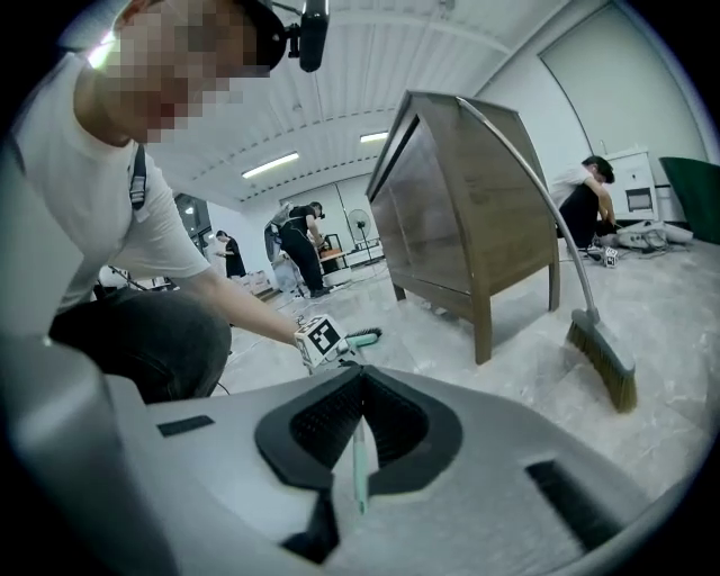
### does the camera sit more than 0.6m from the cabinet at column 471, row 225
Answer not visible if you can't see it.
no

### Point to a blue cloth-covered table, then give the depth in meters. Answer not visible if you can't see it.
not visible

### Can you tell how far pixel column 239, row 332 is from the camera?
1.562m

